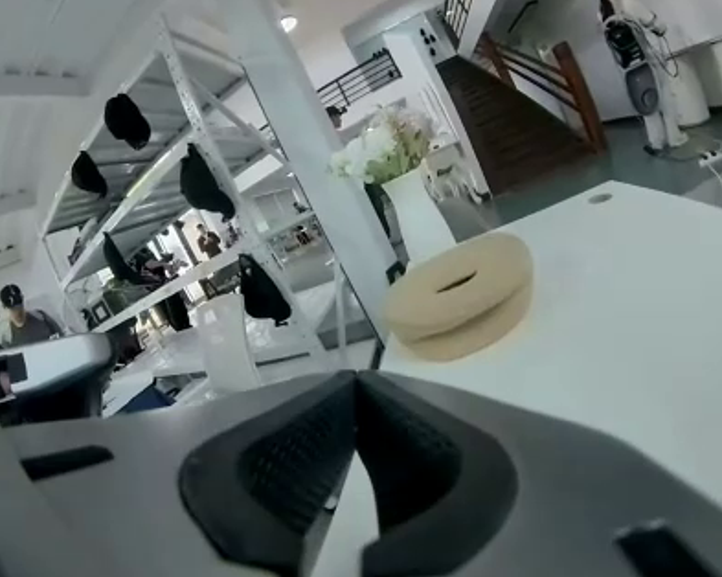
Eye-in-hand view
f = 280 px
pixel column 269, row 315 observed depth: 92.0 centimeters.
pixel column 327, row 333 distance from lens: 176.5 centimeters.
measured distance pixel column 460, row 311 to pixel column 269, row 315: 73.5 centimeters.
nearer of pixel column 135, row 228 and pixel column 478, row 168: Pixel column 135, row 228.
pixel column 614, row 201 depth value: 46.1 centimeters.
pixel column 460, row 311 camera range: 32.5 centimeters.
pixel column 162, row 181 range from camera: 91.0 centimeters.
